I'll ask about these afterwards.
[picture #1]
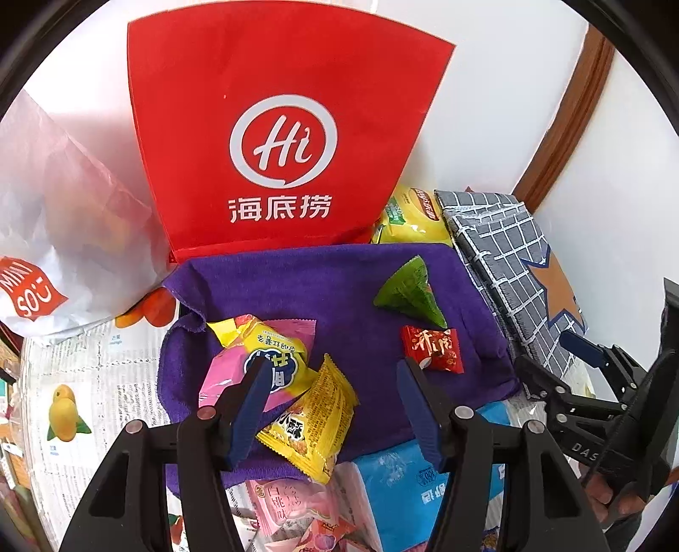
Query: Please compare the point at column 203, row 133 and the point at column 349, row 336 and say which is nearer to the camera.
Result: Between the point at column 203, row 133 and the point at column 349, row 336, the one closer to the camera is the point at column 203, row 133.
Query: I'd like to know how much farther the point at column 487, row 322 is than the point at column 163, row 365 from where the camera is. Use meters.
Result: The depth gap between the point at column 163, row 365 and the farther point at column 487, row 322 is 0.100 meters.
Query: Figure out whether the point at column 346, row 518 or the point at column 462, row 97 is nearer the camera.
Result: Measured from the camera, the closer of the point at column 462, row 97 and the point at column 346, row 518 is the point at column 346, row 518.
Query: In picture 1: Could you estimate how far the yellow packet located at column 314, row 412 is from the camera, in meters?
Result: The scene depth at the yellow packet located at column 314, row 412 is 0.168 meters.
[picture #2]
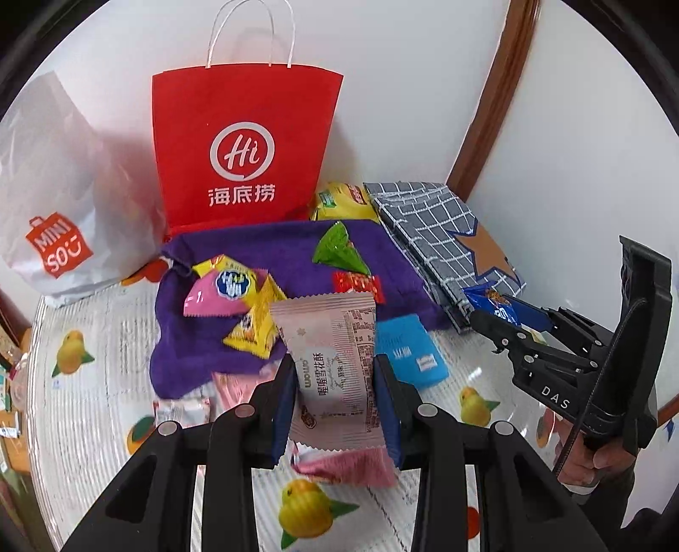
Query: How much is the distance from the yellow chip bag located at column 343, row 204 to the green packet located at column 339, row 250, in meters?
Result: Taking depth into account, the yellow chip bag located at column 343, row 204 and the green packet located at column 339, row 250 are 0.127 meters apart.
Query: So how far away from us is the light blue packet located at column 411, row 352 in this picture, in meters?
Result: The scene depth at the light blue packet located at column 411, row 352 is 0.257 meters.
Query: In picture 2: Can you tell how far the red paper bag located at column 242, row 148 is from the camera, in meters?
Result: From where the picture was taken, the red paper bag located at column 242, row 148 is about 0.274 meters away.
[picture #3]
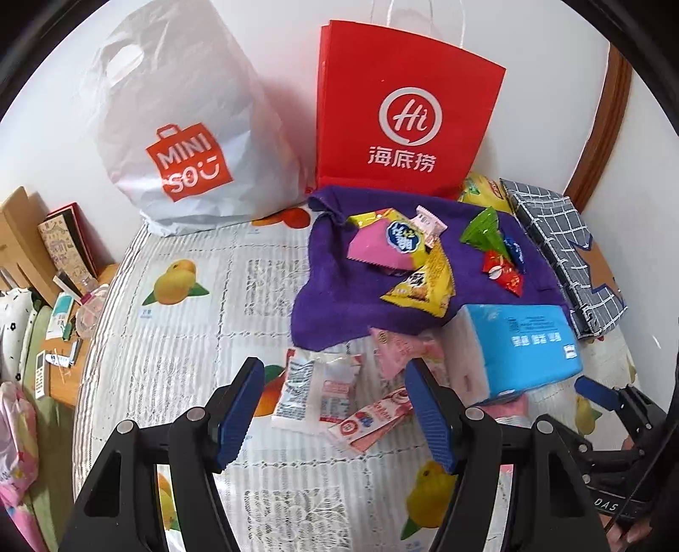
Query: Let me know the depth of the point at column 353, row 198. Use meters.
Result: The point at column 353, row 198 is at a depth of 0.348 meters.
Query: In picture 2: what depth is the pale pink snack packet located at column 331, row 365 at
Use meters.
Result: From the lens, the pale pink snack packet located at column 331, row 365 is about 0.110 meters away.
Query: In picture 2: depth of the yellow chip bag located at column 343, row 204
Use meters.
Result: Seen from the camera, the yellow chip bag located at column 343, row 204 lies at a depth of 0.448 meters.
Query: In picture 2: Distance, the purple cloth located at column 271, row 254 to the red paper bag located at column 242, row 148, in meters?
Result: The actual distance between the purple cloth located at column 271, row 254 and the red paper bag located at column 242, row 148 is close to 0.164 meters.
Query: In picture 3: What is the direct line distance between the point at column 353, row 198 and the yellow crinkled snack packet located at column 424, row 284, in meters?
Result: The 3D distance between the point at column 353, row 198 and the yellow crinkled snack packet located at column 424, row 284 comes to 0.180 meters.
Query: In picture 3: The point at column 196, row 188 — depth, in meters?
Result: The range from the camera to the point at column 196, row 188 is 0.260 meters.
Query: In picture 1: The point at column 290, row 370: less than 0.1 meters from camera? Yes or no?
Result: No.
